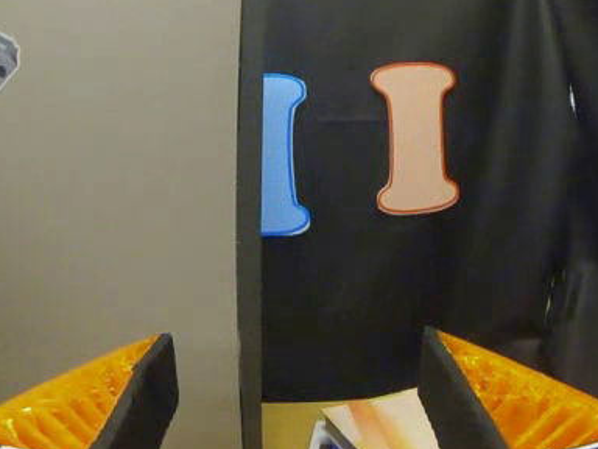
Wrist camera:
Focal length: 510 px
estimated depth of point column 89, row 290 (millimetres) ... 320
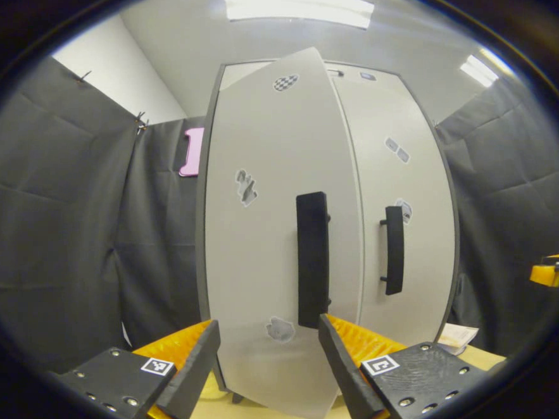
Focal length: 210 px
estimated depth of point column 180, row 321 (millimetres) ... 867
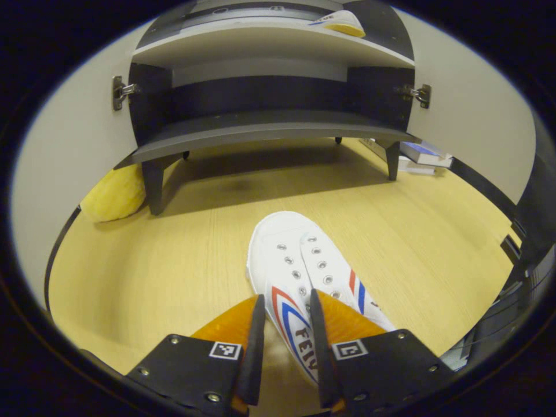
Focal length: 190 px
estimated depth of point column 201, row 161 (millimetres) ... 352
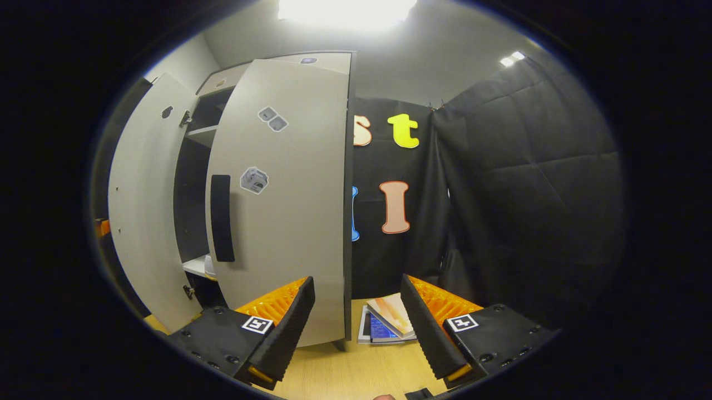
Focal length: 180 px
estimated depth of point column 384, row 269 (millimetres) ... 939
